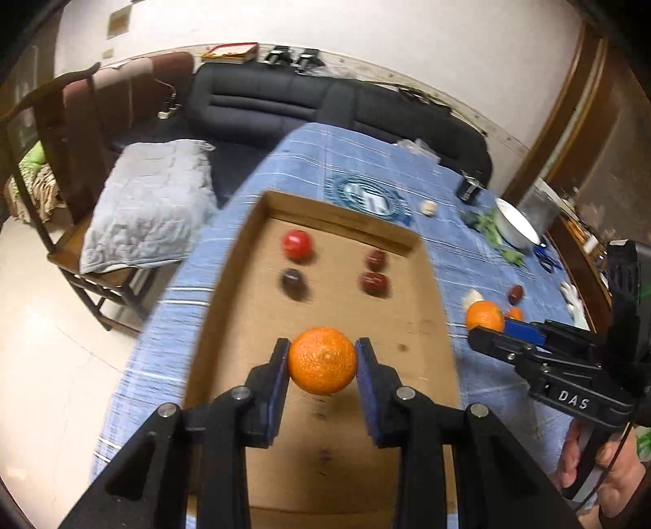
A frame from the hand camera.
Looking at the picture, what's the actual width of the tomato at pixel column 297, row 243?
(A) 1.8 centimeters
(B) 2.9 centimeters
=> B
How far apart are the cardboard tray at pixel column 324, row 465 and the tomato at pixel column 297, row 243 in real space, point to point?
(A) 29.7 centimeters
(B) 19.4 centimeters
=> B
